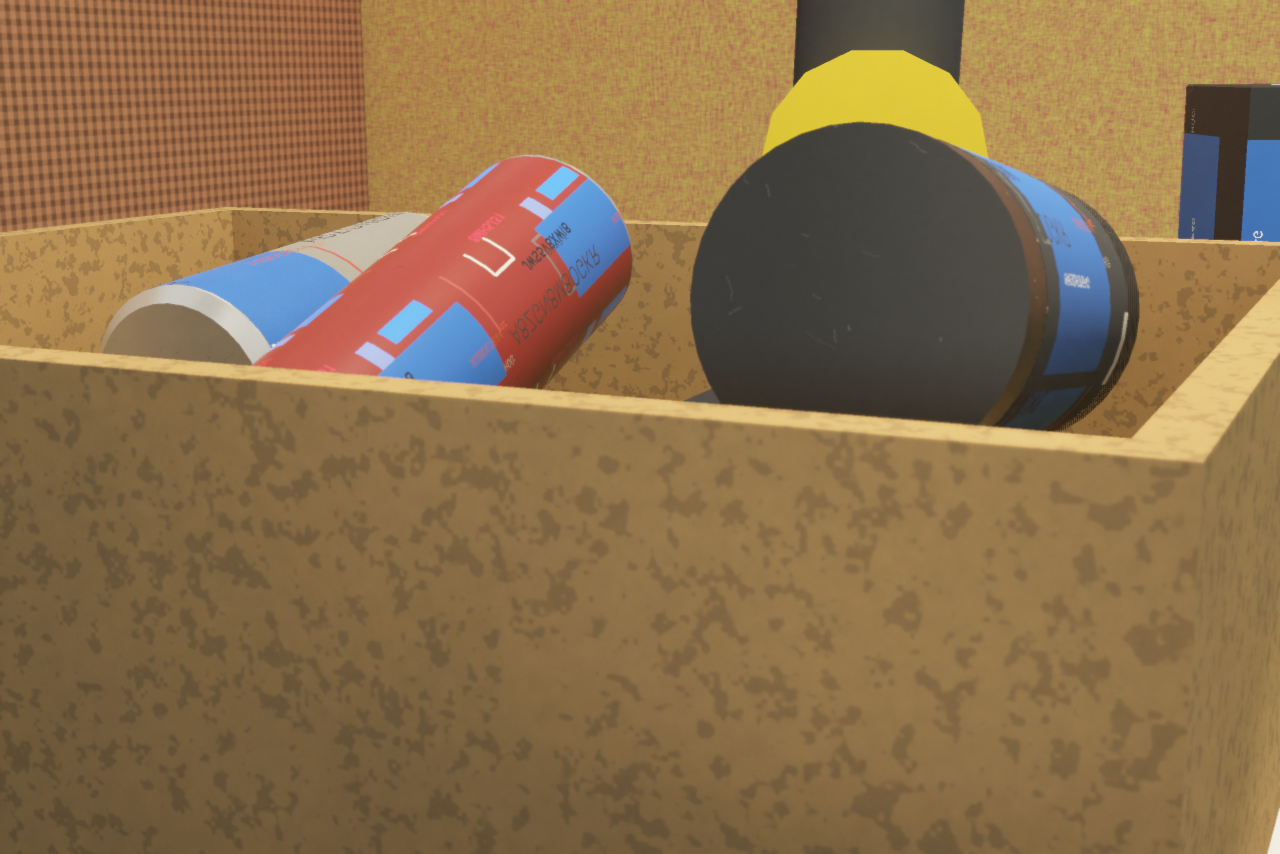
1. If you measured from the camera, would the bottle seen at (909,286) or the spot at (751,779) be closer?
the spot at (751,779)
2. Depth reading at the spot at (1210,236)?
30.4 inches
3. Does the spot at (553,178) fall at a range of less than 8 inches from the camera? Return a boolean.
false
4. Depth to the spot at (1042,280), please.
12.5 inches
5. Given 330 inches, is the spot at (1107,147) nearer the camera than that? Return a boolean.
true
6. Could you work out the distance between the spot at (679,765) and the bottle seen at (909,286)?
4.1 inches
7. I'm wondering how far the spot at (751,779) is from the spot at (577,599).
1.5 inches
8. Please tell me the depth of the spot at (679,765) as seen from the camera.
10.3 inches
